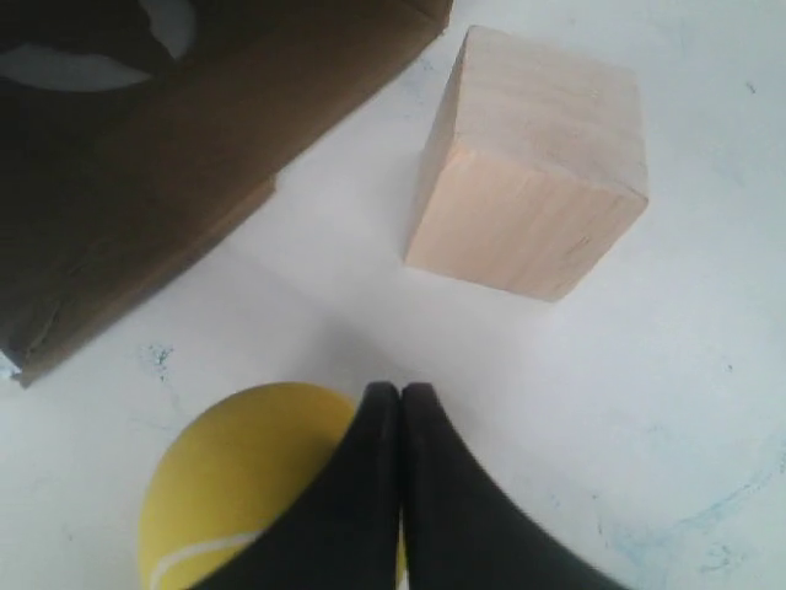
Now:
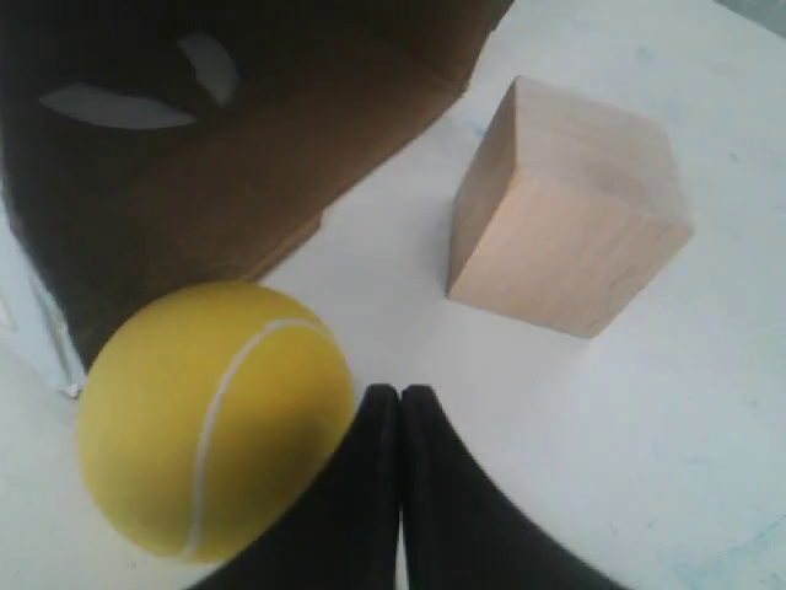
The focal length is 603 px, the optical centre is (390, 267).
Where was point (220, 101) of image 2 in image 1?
[176, 55]
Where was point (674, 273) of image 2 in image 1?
[660, 225]
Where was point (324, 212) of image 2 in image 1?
[279, 175]
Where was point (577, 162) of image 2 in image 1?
[526, 127]
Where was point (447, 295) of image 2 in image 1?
[404, 261]
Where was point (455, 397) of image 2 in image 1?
[400, 369]
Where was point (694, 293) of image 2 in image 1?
[678, 247]
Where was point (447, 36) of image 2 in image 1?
out of view
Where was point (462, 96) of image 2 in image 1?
[442, 33]
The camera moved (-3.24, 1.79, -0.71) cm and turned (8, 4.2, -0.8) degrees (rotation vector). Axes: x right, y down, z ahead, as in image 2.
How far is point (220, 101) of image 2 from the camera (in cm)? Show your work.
Same point in image 1: (176, 55)
Lens distortion: small
With the camera's turn undone = (176, 55) rotated by (-8, -4.2, 0.8) degrees = (137, 138)
Disparity in x = 137 - 220 = -83 px
Pixels from centre = 137 - 390 = -253 px
Depth = (focal length · move right - pixels from centre · move ahead) / disparity = (603 · (-3.24) - (-253) · (-0.71)) / (-83) = (-1953.72 - 179.63) / (-83) = -2133.35 / (-83) = 25.7 cm
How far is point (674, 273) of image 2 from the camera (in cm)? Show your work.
Same point in image 1: (660, 225)
Lens distortion: small
With the camera's turn undone = (660, 225) rotated by (-8, -4.2, 0.8) degrees = (609, 313)
Disparity in x = 609 - 674 = -65 px
Pixels from centre = 609 - 390 = 219 px
Depth = (focal length · move right - pixels from centre · move ahead) / disparity = (603 · (-3.24) - 219 · (-0.71)) / (-65) = (-1953.72 - (-155.49)) / (-65) = -1798.23 / (-65) = 27.7 cm
